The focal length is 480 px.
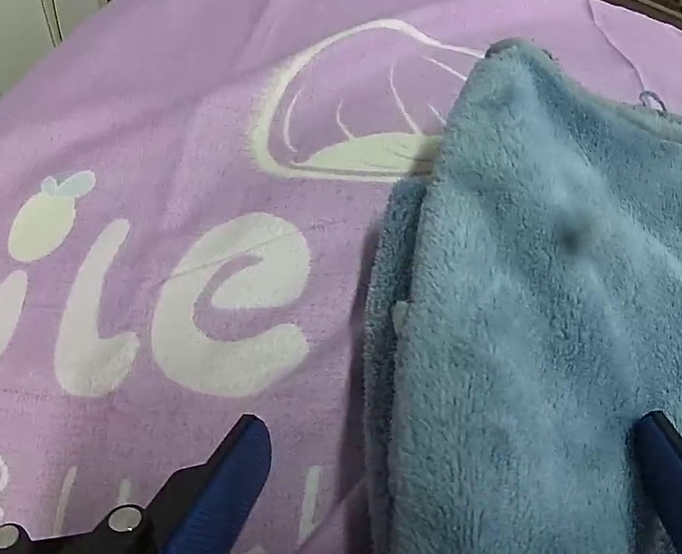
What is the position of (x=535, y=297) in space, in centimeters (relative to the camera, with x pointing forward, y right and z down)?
(10.7, 4.5, 0.5)

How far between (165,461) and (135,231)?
8.7cm

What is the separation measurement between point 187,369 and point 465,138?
10.6cm

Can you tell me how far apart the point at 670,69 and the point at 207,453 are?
0.383 m

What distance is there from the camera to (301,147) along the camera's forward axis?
198 millimetres

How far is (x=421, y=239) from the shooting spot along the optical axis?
0.114 meters

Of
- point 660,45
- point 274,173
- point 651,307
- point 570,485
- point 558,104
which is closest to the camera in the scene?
point 570,485

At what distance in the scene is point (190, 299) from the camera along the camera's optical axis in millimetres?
158

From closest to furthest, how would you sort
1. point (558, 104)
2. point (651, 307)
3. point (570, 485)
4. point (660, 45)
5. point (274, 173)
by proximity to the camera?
point (570, 485) < point (651, 307) < point (558, 104) < point (274, 173) < point (660, 45)

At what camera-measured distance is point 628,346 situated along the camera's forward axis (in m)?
0.107

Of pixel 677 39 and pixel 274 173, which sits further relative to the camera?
pixel 677 39

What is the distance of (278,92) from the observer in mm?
218

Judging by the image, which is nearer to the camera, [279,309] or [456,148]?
[456,148]

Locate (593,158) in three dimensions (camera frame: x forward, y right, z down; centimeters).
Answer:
(14.7, 8.5, -4.2)

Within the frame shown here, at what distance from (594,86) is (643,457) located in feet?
0.777

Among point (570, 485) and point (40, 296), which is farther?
point (40, 296)

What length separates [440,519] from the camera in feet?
0.272

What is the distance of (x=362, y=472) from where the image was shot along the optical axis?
0.126 m

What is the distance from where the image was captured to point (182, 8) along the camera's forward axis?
10.89 inches

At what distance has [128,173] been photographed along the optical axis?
19.0cm

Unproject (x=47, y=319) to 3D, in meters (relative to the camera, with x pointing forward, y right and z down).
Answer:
(0.152, -0.108, 0.014)

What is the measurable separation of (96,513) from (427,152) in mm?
183

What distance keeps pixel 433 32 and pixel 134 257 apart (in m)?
0.212
